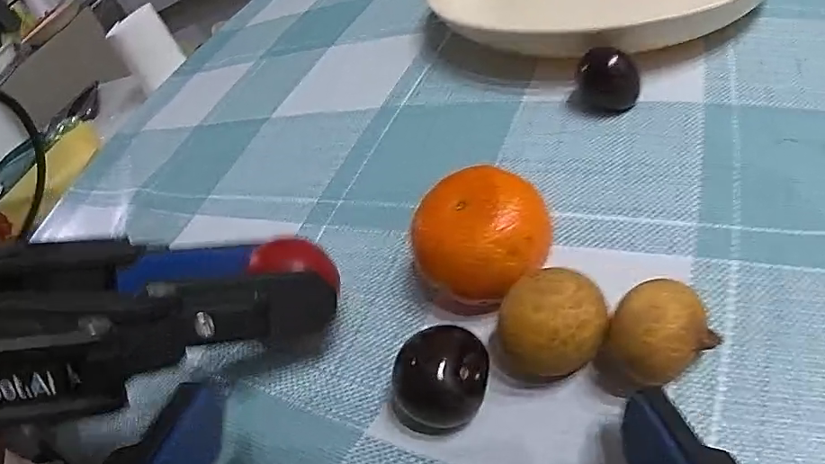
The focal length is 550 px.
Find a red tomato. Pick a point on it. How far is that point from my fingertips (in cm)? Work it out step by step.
Where the fingertips would meet: at (425, 401), depth ≈ 12.9 cm
Red tomato: at (287, 253), depth ≈ 15.9 cm
Ahead = object depth − fingertip depth = 15.9 − 12.9 = 3.0 cm
Right of the fingertips ≈ -4.0 cm
Down from the fingertips ≈ -3.5 cm
Total distance = √(ahead² + right² + down²) = √(3.0² + (-4.0)² + (-3.5)²) = 6.1 cm
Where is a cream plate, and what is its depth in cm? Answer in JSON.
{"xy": [652, 1], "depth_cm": 23.7}
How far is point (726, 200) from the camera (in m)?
0.15
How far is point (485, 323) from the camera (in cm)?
15.8
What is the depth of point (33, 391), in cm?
8.3
